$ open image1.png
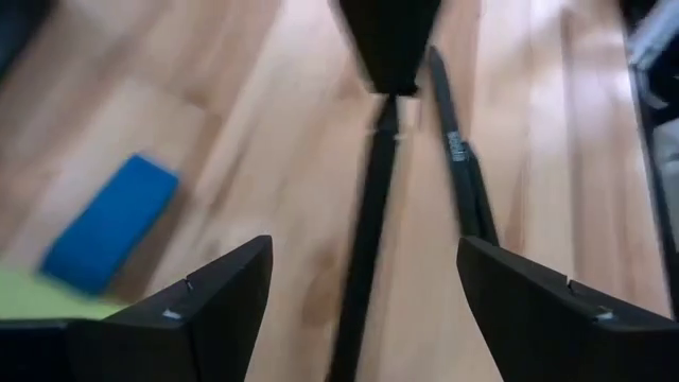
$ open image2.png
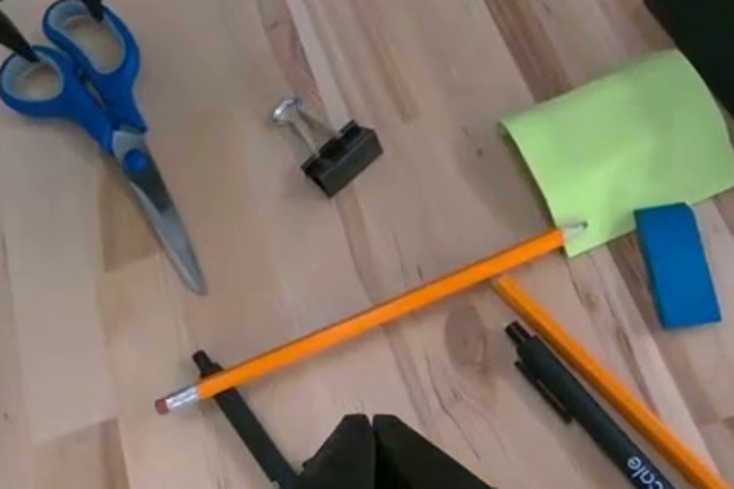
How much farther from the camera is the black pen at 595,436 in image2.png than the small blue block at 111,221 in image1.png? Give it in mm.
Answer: 108 mm
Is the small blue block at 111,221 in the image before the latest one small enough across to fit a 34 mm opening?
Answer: yes
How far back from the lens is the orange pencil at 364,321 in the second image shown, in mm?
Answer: 251 mm
